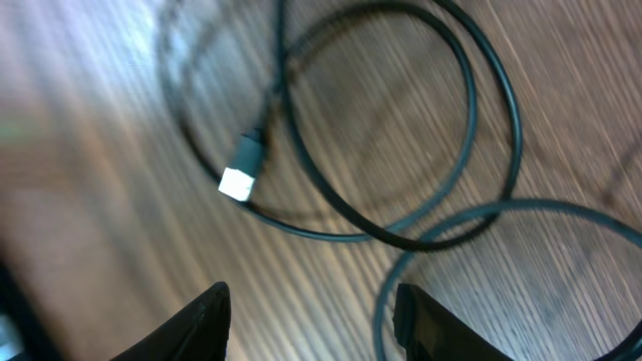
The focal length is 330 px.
<question>Check: the plug lies to the left of the end effector?</question>
<answer>Yep.</answer>
<question>How far forward of the tool tip is the plug, along the tool axis? Use a full sentence.</question>
<answer>Counting only the direction the gripper points, the plug is ahead of the jaw tips by 73 mm.</answer>
<question>Estimate the vertical offset, in the end effector's frame, from the end-effector axis to the plug. Use a full sentence.</question>
<answer>To bring the jaws onto the plug vertically in the wrist view, the gripper should travel 9 mm up.</answer>
